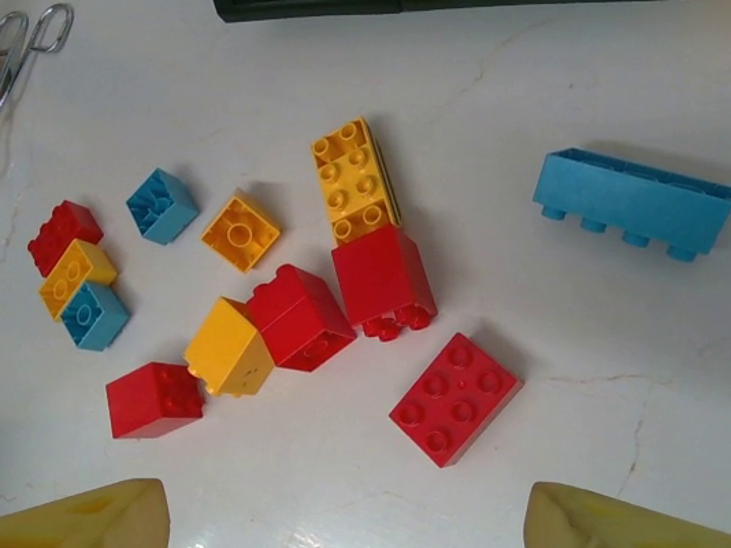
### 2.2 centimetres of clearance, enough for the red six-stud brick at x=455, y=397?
No

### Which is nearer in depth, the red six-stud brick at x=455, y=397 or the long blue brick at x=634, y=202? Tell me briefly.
The long blue brick is the nearer one.

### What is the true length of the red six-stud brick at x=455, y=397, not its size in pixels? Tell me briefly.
It comes to about 4.7 centimetres.

